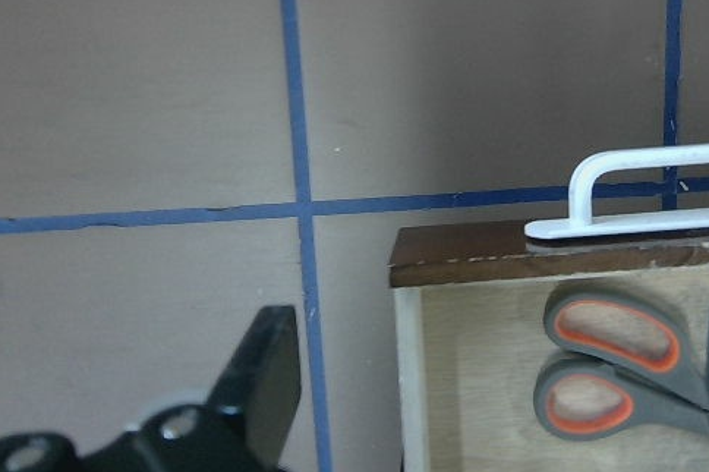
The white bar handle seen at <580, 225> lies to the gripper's right.
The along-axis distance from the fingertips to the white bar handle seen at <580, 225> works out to 13 cm.
